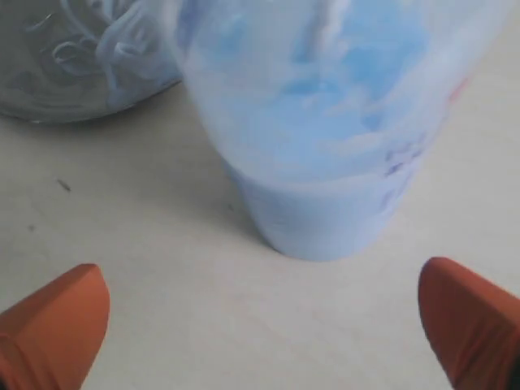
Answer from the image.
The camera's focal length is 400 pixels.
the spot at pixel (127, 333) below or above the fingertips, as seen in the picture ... below
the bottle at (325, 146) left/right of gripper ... right
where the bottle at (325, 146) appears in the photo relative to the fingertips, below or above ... above
